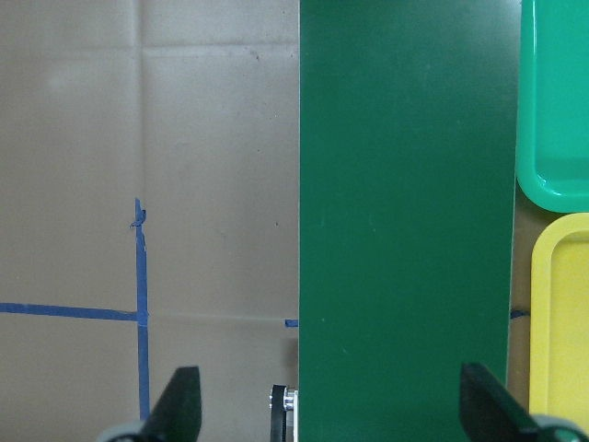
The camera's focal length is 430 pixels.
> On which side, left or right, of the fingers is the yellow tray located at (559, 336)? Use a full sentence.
With respect to the fingers, the yellow tray located at (559, 336) is located on the right.
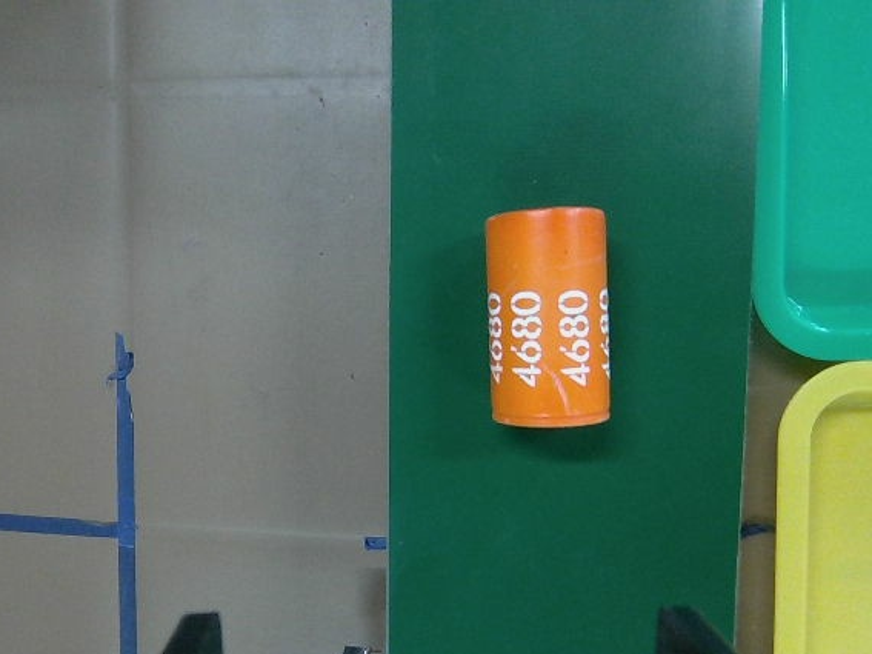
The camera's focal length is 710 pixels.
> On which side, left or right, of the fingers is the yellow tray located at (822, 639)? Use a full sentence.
With respect to the fingers, the yellow tray located at (822, 639) is located on the right.
